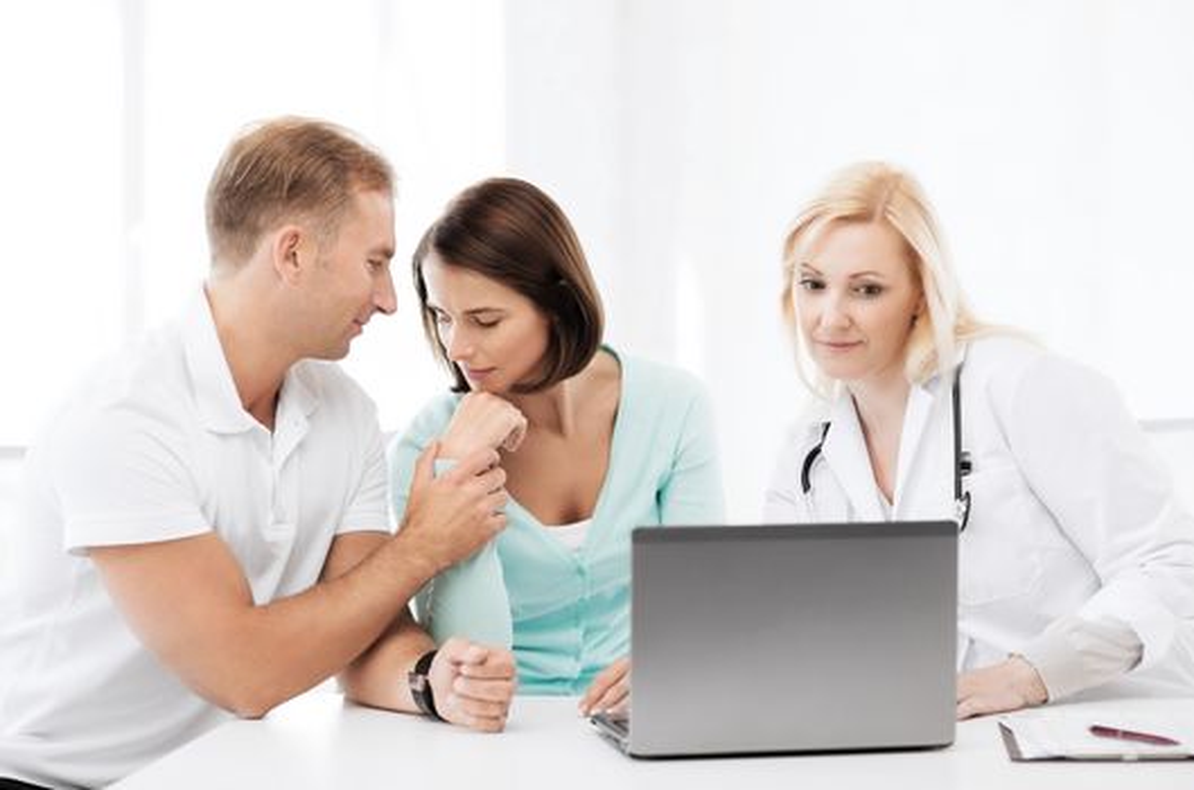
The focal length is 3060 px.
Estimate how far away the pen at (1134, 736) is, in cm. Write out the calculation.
Edge pixels: (1089, 729), (1180, 743)
Physical size parallel to the image plane ≈ 10.2 cm
Size in the image = √((1180 − 1089)² + (743 − 729)²) = 92 px
Depth = focal length × physical size / size in the image = 3060 × 10.2 / 92 = 339.3 cm
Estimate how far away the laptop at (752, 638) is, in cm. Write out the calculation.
Edge pixels: (590, 720), (956, 711)
Physical size parallel to the image plane ≈ 39.5 cm
Size in the image = √((956 − 590)² + (720 − 711)²) = 366 px
Depth = focal length × physical size / size in the image = 3060 × 39.5 / 366 = 330.2 cm
